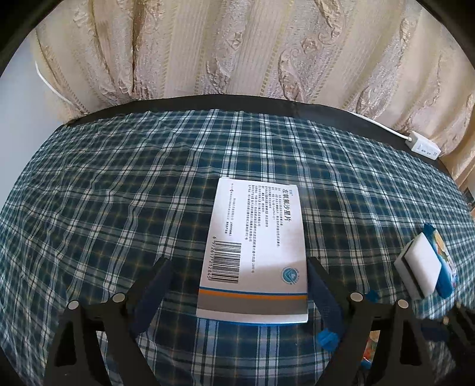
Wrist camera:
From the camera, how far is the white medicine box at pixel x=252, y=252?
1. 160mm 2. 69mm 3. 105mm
3

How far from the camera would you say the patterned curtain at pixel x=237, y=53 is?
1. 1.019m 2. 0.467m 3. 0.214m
3

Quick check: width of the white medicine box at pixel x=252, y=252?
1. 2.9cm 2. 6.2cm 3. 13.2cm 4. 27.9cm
2

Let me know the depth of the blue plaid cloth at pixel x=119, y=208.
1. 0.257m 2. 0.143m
2

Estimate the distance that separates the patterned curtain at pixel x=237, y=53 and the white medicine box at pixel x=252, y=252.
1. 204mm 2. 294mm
2

